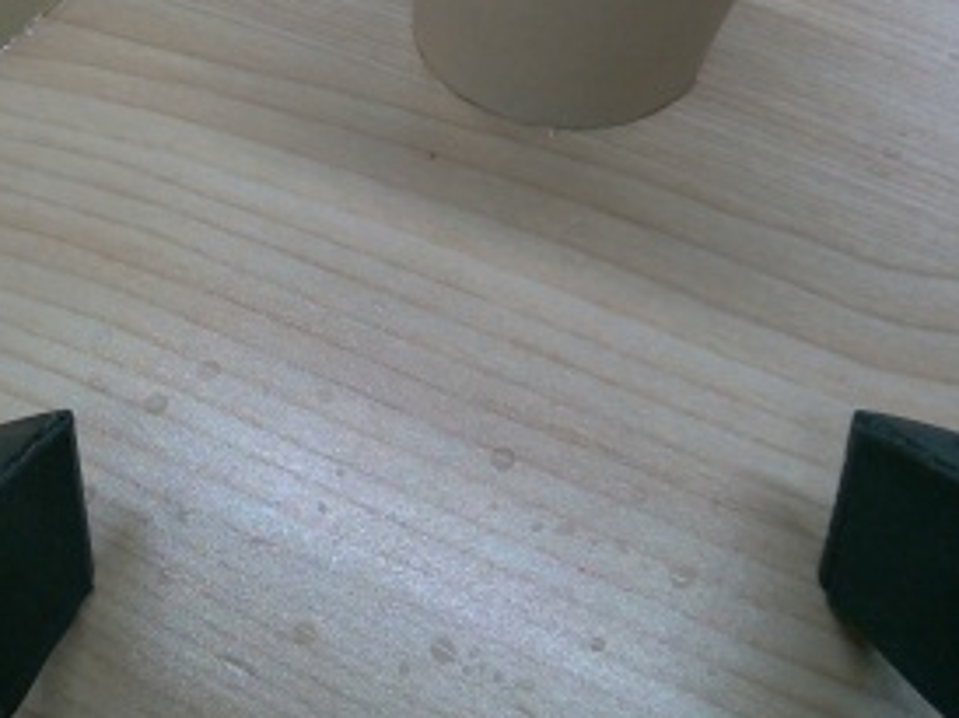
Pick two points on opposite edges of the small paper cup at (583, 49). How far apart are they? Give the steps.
Actual size: about 4.9 cm
Edges: (418, 49), (708, 49)
Size in pixels = 708 - 418 = 290 px
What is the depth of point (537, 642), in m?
0.094
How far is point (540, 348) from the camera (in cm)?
11.3
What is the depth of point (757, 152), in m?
0.130
